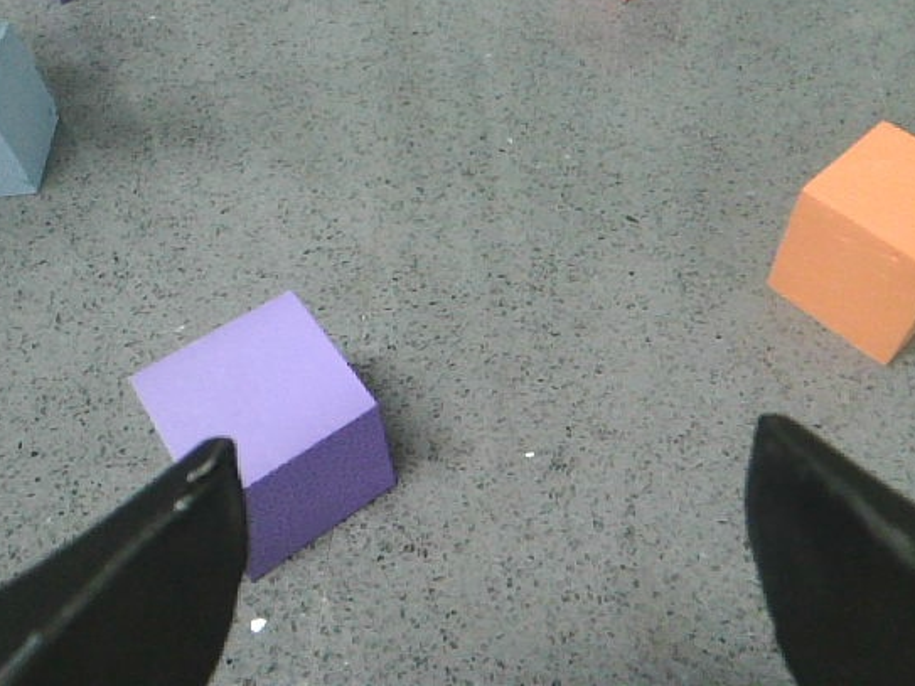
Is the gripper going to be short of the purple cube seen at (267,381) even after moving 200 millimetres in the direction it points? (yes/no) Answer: No
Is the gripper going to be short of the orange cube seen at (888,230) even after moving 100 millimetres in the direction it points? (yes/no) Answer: Yes
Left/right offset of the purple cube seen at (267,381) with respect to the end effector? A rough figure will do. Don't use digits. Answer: Seventy-eight millimetres to the left
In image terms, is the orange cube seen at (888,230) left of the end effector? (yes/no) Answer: No
